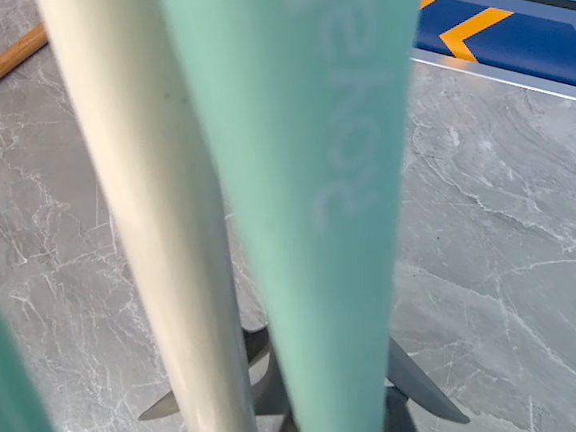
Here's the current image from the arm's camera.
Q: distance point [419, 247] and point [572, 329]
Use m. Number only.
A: 0.125
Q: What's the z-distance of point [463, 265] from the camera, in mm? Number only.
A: 430
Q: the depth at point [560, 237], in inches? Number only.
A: 17.2
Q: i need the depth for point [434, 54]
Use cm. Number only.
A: 59.7
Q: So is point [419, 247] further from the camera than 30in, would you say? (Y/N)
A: N
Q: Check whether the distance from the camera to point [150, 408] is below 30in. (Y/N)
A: Y
